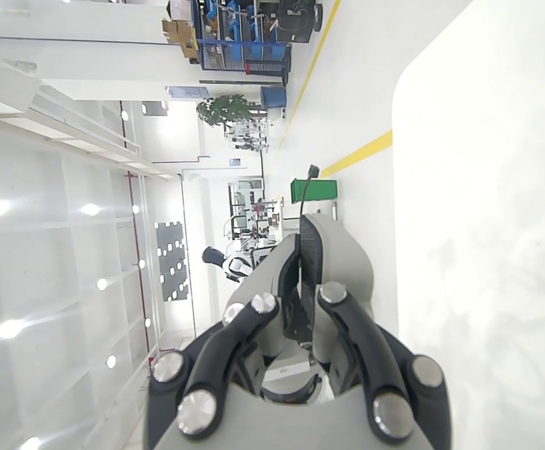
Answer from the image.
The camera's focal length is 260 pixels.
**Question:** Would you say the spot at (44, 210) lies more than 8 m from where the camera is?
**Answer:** No.

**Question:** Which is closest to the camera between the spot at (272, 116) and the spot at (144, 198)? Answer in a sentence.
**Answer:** Of the spot at (272, 116) and the spot at (144, 198), the lower depth value goes to the spot at (272, 116).

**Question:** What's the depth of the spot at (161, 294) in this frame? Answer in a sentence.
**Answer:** The distance between the lens and the spot at (161, 294) is 7.20 m.

